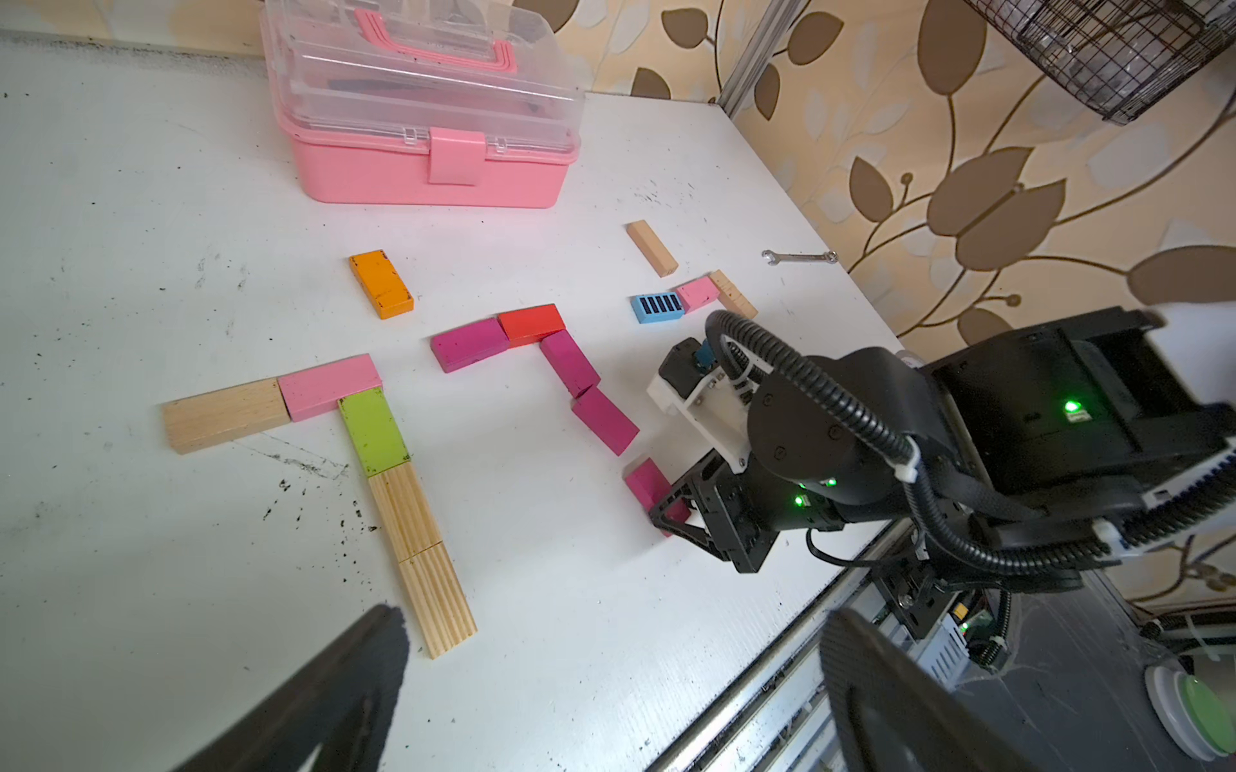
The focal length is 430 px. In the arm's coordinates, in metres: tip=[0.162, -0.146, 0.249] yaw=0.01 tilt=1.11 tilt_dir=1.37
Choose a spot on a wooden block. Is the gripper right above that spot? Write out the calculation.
Wooden block: at (208, 419)
Going straight down, the gripper lands at: (474, 672)
Gap right in the picture ≈ -0.190 m
Gap up in the picture ≈ 0.124 m
Picture right, in the arm's axes = (cos(yaw), sin(yaw)) = (cos(0.01), sin(0.01)) = (1.000, 0.010)
Picture up, in the arm's axes = (-sin(yaw), cos(yaw)) = (-0.010, 1.000)
Move = gap right × picture right + gap up × picture up = -0.190 × (1.000, 0.010) + 0.124 × (-0.010, 1.000) = (-0.191, 0.122) m
Target = tip + move = (0.162, -0.146) + (-0.191, 0.122) = (-0.029, -0.024) m
Length of the move = √((-0.191)² + 0.122²) = 0.227 m
Lined up (within 0.02 m)? 0.227 ≥ 0.02, so no
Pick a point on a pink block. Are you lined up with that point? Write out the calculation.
Pink block: at (315, 387)
Going straight down, the gripper lands at: (474, 672)
Gap right in the picture ≈ -0.141 m
Gap up in the picture ≈ 0.157 m
Picture right, in the arm's axes = (cos(yaw), sin(yaw)) = (cos(0.01), sin(0.01)) = (1.000, 0.010)
Picture up, in the arm's axes = (-sin(yaw), cos(yaw)) = (-0.010, 1.000)
Move = gap right × picture right + gap up × picture up = -0.141 × (1.000, 0.010) + 0.157 × (-0.010, 1.000) = (-0.143, 0.156) m
Target = tip + move = (0.162, -0.146) + (-0.143, 0.156) = (0.019, 0.010) m
Length of the move = √((-0.143)² + 0.156²) = 0.212 m
Lined up (within 0.02 m)? 0.212 ≥ 0.02, so no
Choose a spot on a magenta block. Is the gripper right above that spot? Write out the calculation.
Magenta block: at (470, 344)
Going straight down, the gripper lands at: (474, 672)
Gap right in the picture ≈ -0.047 m
Gap up in the picture ≈ 0.222 m
Picture right, in the arm's axes = (cos(yaw), sin(yaw)) = (cos(0.01), sin(0.01)) = (1.000, 0.010)
Picture up, in the arm's axes = (-sin(yaw), cos(yaw)) = (-0.010, 1.000)
Move = gap right × picture right + gap up × picture up = -0.047 × (1.000, 0.010) + 0.222 × (-0.010, 1.000) = (-0.049, 0.222) m
Target = tip + move = (0.162, -0.146) + (-0.049, 0.222) = (0.113, 0.076) m
Length of the move = √((-0.049)² + 0.222²) = 0.227 m
Lined up (within 0.02 m)? 0.227 ≥ 0.02, so no
